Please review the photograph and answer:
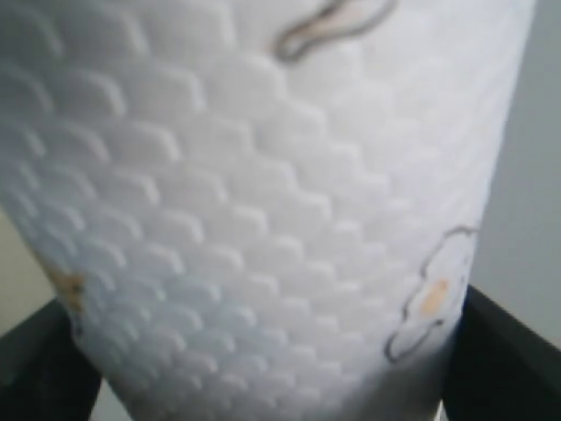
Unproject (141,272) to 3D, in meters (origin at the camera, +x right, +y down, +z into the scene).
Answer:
(-0.017, 0.007, 0.066)

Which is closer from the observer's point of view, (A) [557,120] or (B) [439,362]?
(B) [439,362]

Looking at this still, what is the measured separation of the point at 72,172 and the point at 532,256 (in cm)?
51.5

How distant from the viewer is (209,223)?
0.199 ft

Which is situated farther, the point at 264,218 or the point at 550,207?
the point at 550,207

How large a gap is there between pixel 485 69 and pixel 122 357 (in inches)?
2.43

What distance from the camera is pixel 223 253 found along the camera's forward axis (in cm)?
6.3

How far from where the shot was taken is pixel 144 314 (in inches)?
2.81

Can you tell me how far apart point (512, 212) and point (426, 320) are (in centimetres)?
46.2

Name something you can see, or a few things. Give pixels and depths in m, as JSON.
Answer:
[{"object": "paper towel roll", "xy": [257, 186], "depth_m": 0.058}]

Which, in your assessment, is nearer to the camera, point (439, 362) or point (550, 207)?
point (439, 362)

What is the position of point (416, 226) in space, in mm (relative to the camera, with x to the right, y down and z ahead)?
(17, 2, 68)

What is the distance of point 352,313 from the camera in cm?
7.3

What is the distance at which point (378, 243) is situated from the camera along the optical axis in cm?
6.7

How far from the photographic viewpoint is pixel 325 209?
0.201ft

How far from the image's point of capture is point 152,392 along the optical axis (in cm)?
8.3

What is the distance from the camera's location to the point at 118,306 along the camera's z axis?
7.2 centimetres
